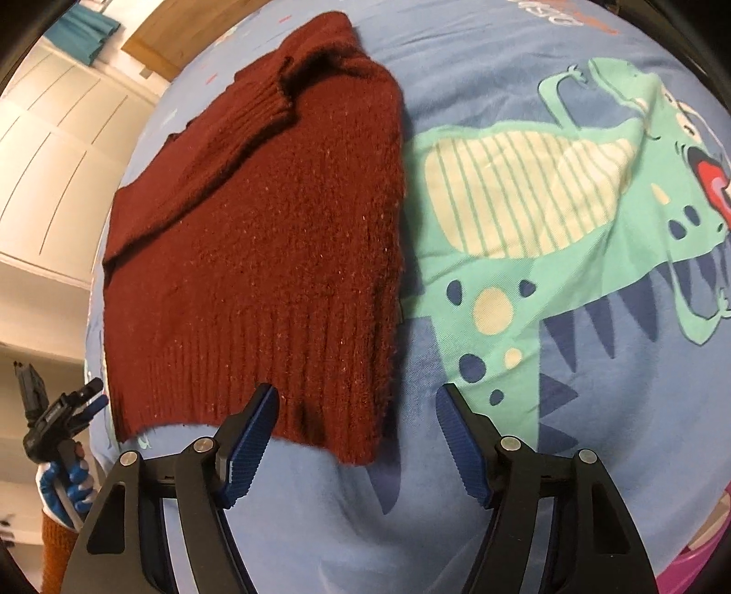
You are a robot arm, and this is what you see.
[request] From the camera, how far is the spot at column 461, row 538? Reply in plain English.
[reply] The estimated depth of the spot at column 461, row 538 from the camera is 0.110 m.
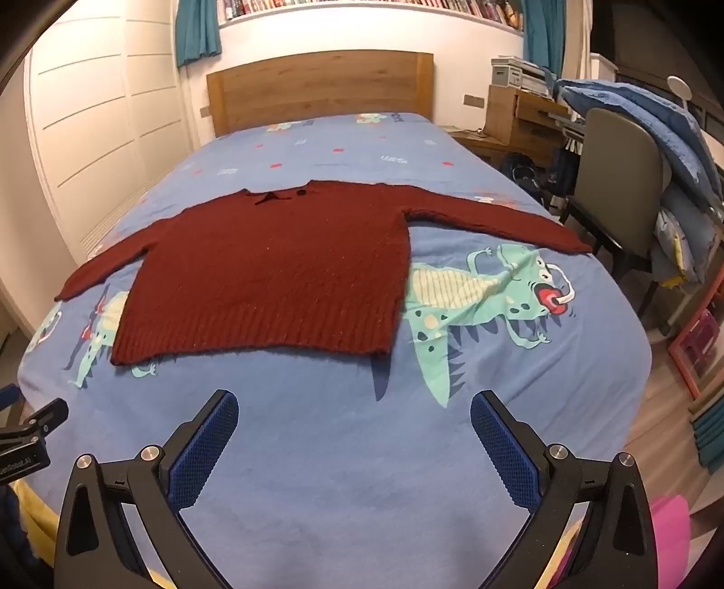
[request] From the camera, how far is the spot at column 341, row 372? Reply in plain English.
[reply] The estimated depth of the spot at column 341, row 372 from the camera is 0.291 m.
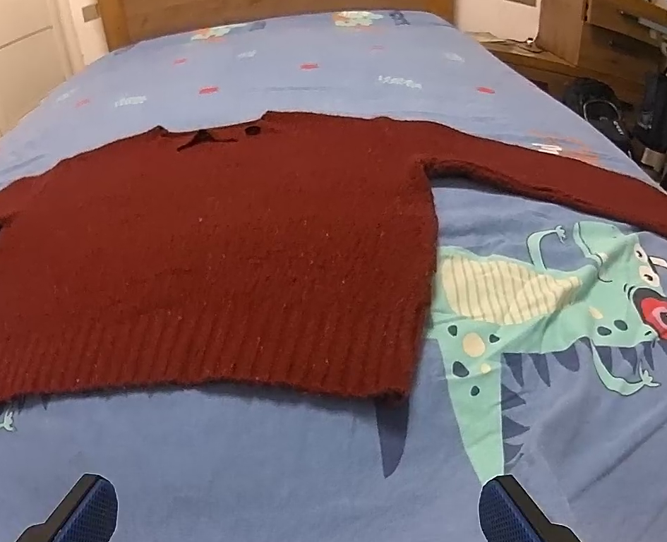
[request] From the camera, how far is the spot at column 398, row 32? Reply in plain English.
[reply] The estimated depth of the spot at column 398, row 32 from the camera is 1.364 m.
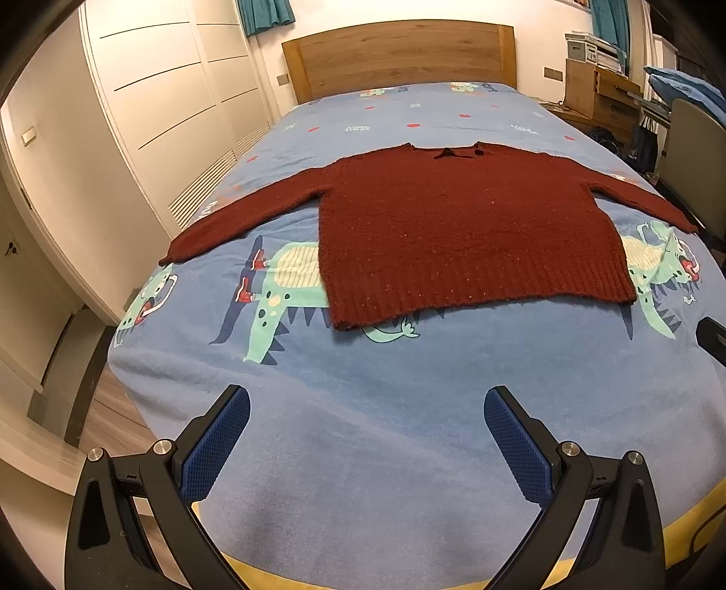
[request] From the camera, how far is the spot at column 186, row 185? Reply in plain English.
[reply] The estimated depth of the spot at column 186, row 185 from the camera is 1.012 m.
